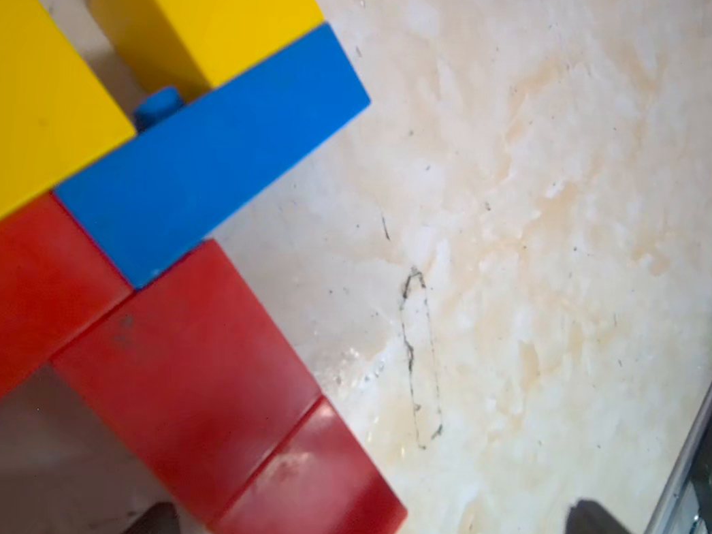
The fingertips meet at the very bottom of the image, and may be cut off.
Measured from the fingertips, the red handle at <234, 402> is 0.039 m away.
